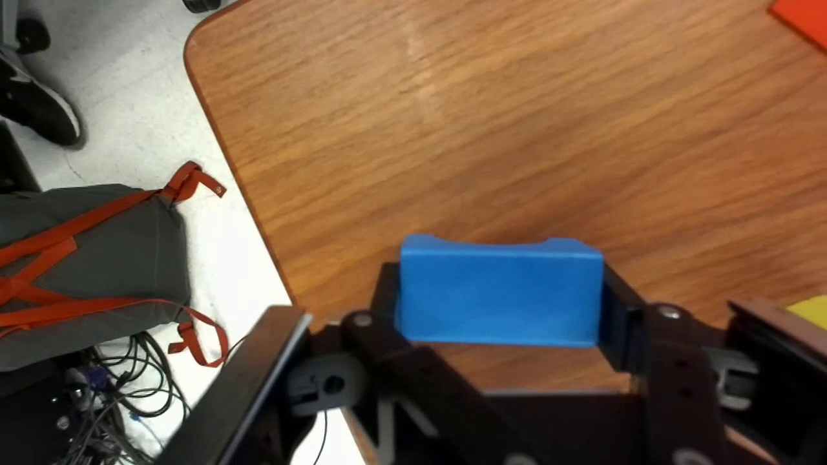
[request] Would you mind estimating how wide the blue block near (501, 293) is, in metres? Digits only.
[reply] 0.031
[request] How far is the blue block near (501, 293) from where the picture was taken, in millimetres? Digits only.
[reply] 146
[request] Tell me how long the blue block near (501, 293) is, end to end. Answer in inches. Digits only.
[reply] 2.5
